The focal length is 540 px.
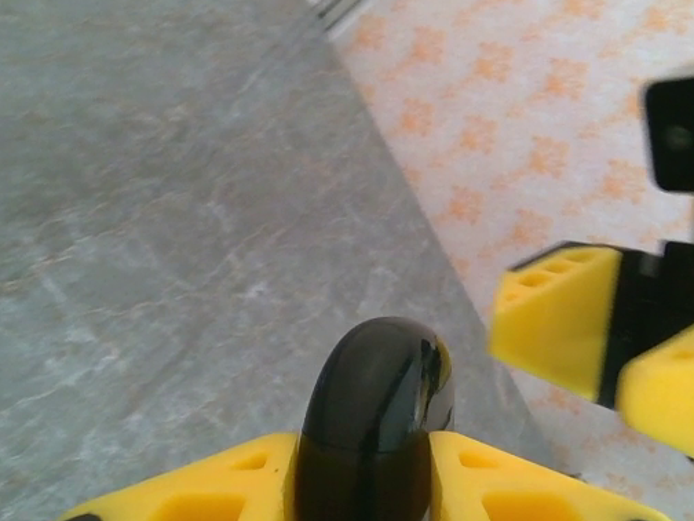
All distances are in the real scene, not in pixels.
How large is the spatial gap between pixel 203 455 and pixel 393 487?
262 millimetres

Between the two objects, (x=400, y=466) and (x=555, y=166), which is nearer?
(x=400, y=466)

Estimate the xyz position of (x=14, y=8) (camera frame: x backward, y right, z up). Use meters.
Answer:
(-0.357, -0.220, 0.166)

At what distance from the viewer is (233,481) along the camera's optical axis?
7.2 centimetres

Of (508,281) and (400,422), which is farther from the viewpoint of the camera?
(508,281)

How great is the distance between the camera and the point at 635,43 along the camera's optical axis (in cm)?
60.6

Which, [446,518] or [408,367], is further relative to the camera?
[408,367]

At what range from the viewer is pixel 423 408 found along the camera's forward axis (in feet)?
0.288

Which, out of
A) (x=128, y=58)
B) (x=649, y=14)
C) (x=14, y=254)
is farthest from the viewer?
(x=649, y=14)

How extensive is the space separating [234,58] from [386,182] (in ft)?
0.757

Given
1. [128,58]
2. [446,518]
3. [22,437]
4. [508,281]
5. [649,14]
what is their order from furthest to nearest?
[649,14], [128,58], [22,437], [508,281], [446,518]

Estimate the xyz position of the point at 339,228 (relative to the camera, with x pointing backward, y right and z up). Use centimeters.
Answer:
(-53.7, -0.7, 3.2)

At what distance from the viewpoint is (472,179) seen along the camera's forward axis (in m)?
0.730

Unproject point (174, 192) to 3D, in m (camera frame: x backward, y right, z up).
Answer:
(-0.391, -0.124, 0.049)

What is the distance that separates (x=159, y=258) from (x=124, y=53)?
0.581 feet

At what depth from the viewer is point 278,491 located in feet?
0.230

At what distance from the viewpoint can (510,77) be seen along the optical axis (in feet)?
2.245

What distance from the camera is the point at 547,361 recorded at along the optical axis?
0.188 metres

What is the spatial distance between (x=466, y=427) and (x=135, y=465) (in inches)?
14.08

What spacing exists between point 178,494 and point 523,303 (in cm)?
13.5

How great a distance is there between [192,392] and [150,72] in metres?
0.258

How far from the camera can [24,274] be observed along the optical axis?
11.16 inches

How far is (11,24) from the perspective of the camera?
34.9 cm
